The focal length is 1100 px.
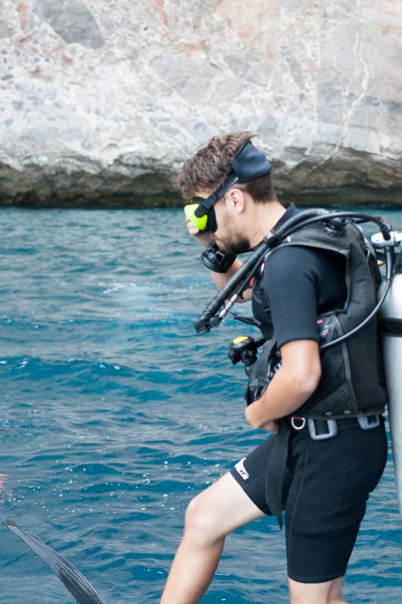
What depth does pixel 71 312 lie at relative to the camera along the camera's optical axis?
40.7 ft

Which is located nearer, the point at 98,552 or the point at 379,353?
the point at 379,353

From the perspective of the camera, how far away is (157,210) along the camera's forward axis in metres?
22.2

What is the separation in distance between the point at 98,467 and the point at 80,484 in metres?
0.30

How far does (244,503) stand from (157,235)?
49.7ft

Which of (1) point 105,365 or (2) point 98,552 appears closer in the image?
(2) point 98,552

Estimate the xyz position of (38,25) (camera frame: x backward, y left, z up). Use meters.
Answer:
(-21.77, 3.17, 5.38)

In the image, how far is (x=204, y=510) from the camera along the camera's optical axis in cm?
351

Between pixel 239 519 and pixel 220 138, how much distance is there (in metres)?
1.20

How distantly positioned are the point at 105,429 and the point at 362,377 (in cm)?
525

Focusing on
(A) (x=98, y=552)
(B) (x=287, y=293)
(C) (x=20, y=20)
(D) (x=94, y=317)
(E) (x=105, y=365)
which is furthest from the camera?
(C) (x=20, y=20)

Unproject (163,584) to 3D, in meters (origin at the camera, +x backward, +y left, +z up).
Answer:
(-5.50, 0.19, -1.43)

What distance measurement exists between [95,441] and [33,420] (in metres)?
0.81

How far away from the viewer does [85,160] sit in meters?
21.9

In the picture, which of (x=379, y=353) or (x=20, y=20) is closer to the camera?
(x=379, y=353)

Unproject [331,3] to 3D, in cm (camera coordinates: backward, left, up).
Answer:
(-2169, -256, 585)

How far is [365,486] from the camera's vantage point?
11.0 ft

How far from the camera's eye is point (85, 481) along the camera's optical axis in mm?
7132

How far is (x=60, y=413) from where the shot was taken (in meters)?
8.77

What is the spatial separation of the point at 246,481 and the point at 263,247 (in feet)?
2.44

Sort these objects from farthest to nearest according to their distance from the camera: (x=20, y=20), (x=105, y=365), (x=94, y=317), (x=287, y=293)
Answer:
(x=20, y=20) > (x=94, y=317) > (x=105, y=365) > (x=287, y=293)

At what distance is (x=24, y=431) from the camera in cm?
831

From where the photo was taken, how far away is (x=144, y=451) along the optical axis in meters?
7.72
